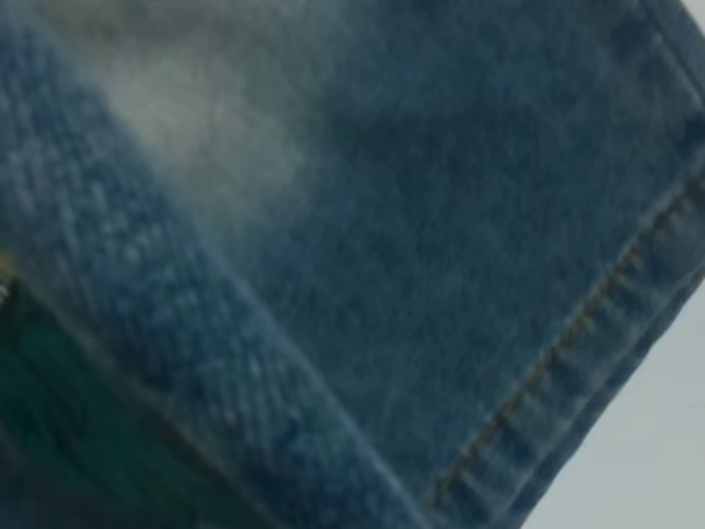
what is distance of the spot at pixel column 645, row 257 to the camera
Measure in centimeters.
28.9

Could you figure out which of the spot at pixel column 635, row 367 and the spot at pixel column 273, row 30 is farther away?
spot at pixel column 635, row 367

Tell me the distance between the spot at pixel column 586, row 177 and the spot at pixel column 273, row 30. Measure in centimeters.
8.4

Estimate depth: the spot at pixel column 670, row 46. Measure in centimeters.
28.7

